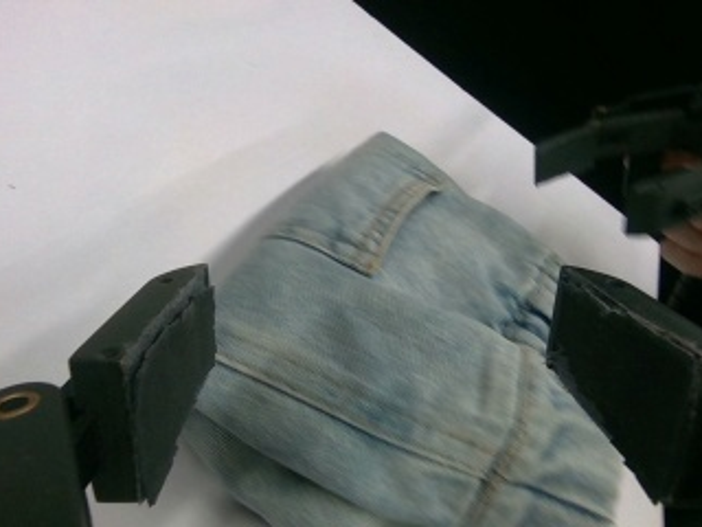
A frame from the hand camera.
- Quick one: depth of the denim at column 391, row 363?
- 15.3 cm
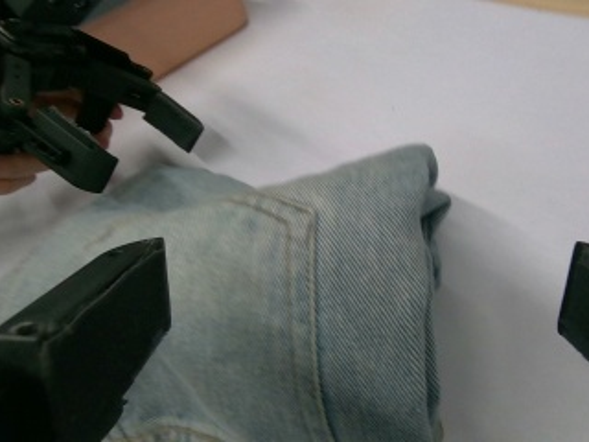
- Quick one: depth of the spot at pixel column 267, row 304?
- 11.6 cm
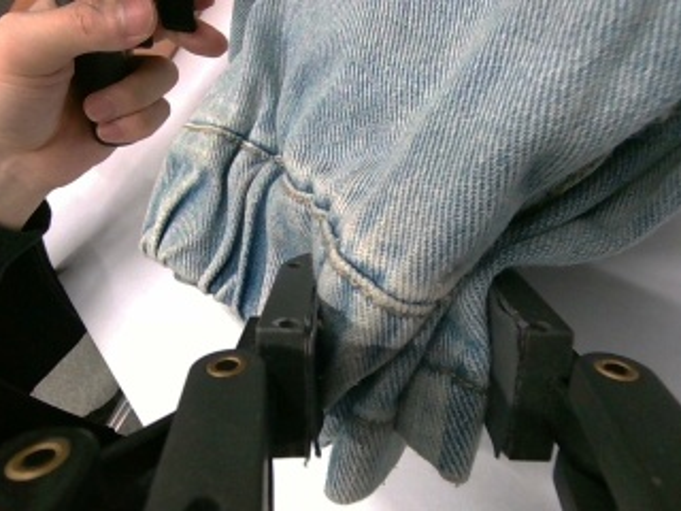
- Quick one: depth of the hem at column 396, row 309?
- 7.7 cm
